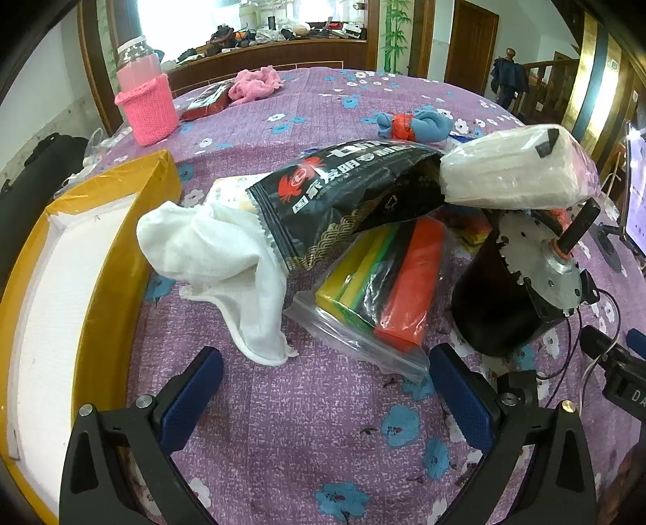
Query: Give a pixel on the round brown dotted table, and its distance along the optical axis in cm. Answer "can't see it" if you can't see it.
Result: can't see it
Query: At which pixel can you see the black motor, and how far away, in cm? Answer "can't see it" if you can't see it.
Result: (517, 290), 8cm
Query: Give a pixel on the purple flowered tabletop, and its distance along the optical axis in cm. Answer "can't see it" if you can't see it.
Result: (315, 424), 9cm
